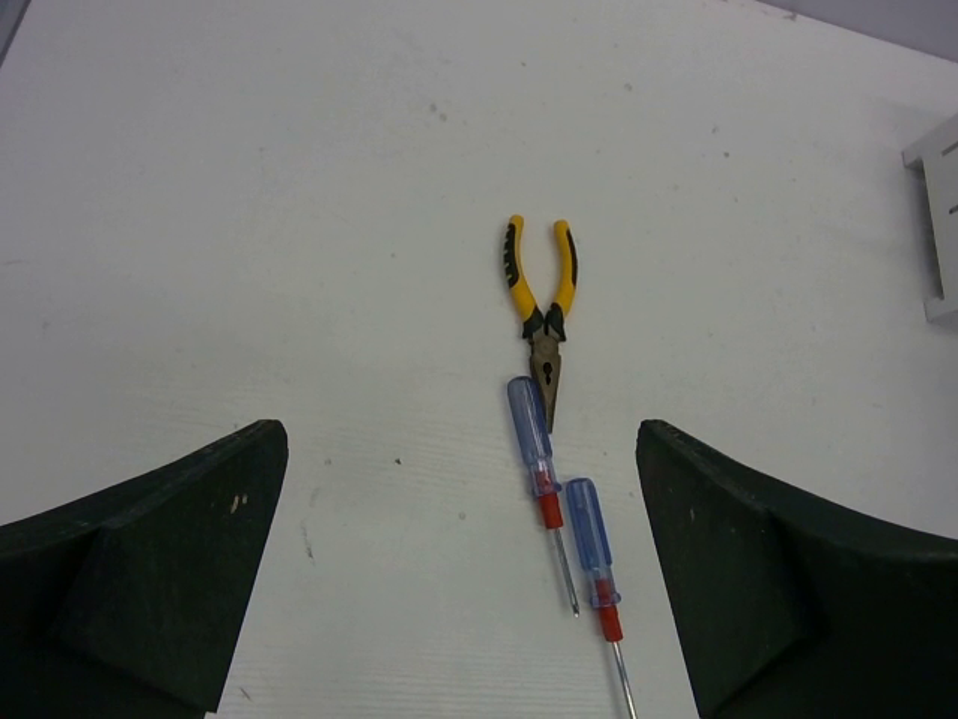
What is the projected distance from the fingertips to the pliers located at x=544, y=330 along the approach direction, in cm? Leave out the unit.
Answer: 20.2
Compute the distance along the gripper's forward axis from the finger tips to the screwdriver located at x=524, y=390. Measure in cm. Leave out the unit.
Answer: 15.7
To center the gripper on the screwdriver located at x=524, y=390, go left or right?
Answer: right
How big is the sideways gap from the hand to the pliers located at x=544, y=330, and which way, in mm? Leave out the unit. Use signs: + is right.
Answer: 49
